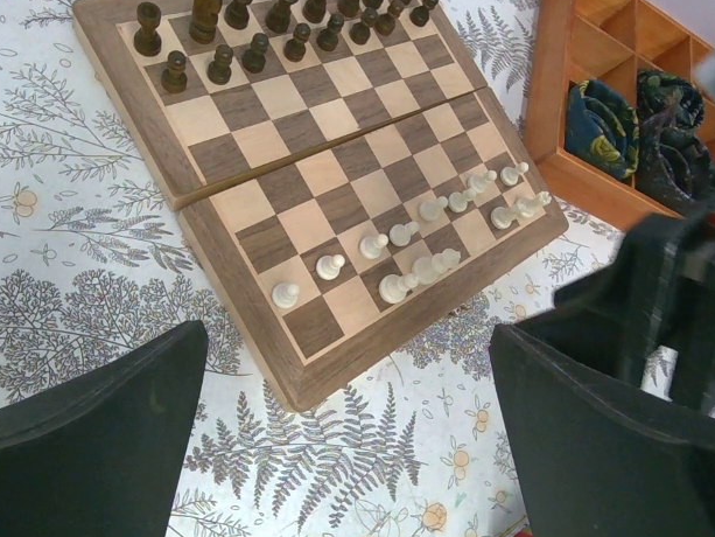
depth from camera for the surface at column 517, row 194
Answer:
419 mm
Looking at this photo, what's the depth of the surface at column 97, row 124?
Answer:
322 mm
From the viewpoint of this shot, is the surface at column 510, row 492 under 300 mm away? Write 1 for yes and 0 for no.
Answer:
0
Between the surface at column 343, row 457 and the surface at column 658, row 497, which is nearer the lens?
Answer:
the surface at column 658, row 497
